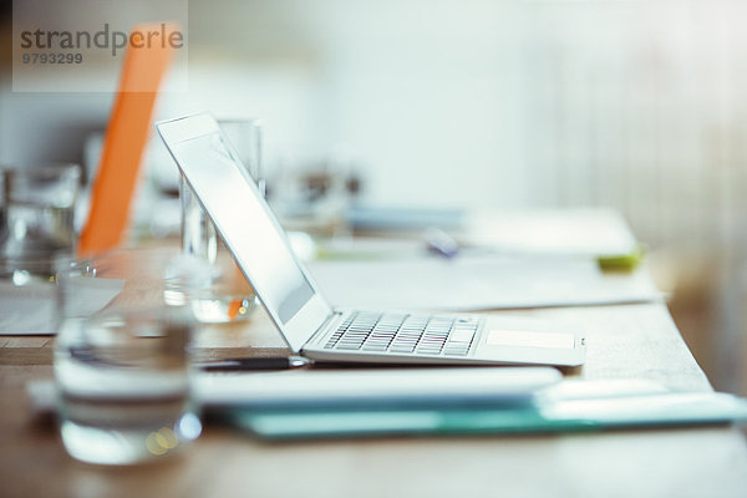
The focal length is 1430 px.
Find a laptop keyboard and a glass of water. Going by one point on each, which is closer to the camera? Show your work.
Laptop keyboard: pixel (405, 334), depth ≈ 102.0 cm
Glass of water: pixel (122, 361), depth ≈ 79.5 cm
Comparison: 79.5 < 102.0
Closer to the camera: glass of water
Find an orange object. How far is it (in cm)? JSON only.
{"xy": [125, 141], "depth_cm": 137.5}
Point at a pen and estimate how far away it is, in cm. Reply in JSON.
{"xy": [252, 364], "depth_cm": 95.7}
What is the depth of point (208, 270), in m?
1.143
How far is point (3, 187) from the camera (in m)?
1.330
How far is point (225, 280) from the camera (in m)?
1.140
